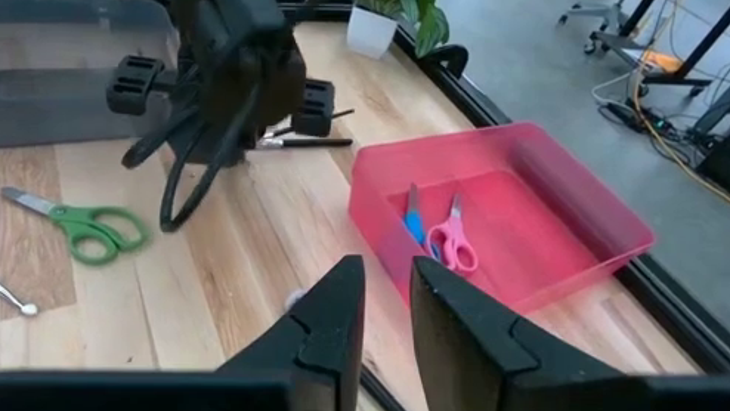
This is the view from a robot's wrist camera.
Operator: From the camera's point of view, which is nearer: the point at (565, 266) or the point at (408, 102)?
Robot: The point at (565, 266).
Operator: From the camera's point of view, which is nearer: the point at (693, 14) or the point at (647, 136)?
Robot: The point at (647, 136).
Operator: From the camera's point of view, which is nearer: the point at (213, 192) or the point at (637, 70)?
Robot: The point at (213, 192).
Operator: How far away from the viewer does the point at (591, 299) sit?
Robot: 0.493 m.
Operator: The point at (637, 70) and the point at (693, 14): distance?
Robot: 0.867 m.
